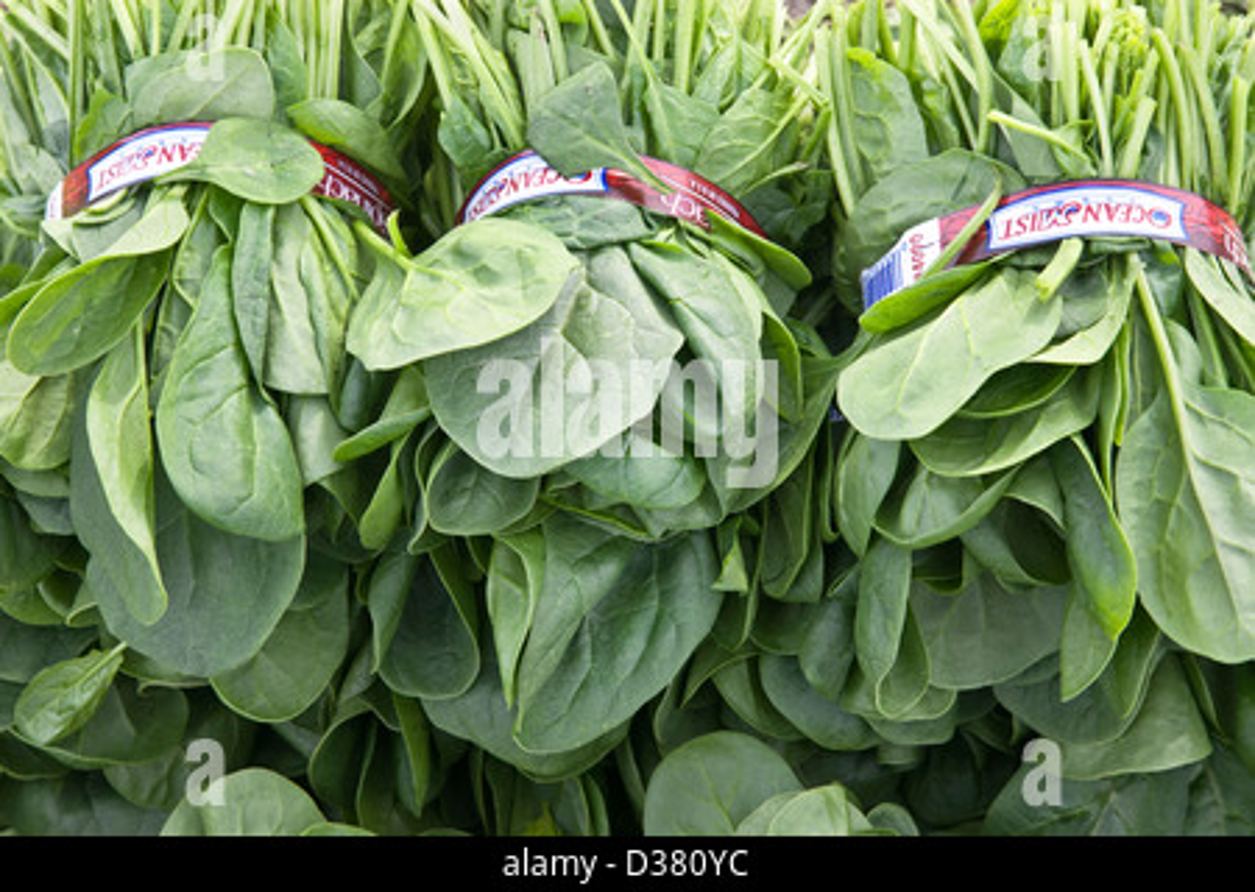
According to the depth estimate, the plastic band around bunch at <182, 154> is 51.0 cm from the camera.
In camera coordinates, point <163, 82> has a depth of 51.2 cm.
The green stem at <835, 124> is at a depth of 53.7 cm.
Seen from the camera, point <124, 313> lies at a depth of 49.7 cm.
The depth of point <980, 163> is 51.6 cm.
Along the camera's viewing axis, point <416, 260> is 49.5 cm out.
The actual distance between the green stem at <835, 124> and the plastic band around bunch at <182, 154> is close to 18.7 cm.
